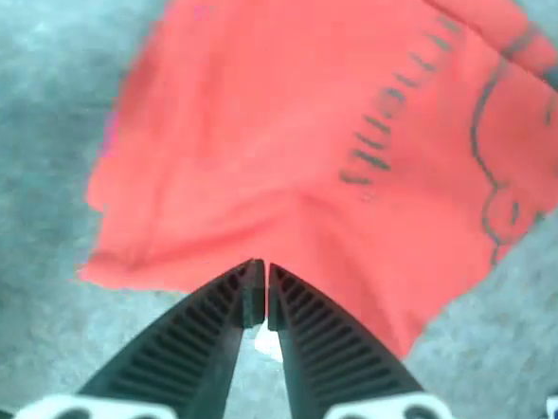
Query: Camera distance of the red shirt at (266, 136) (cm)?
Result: Estimated at 18.4 centimeters.
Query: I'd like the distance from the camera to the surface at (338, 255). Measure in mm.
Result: The depth is 204 millimeters.
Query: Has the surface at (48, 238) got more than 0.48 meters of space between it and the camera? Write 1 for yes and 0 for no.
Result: 0
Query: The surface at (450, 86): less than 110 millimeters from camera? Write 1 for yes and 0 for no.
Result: 0
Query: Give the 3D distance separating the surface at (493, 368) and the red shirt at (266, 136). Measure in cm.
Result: Around 17.9 centimeters.
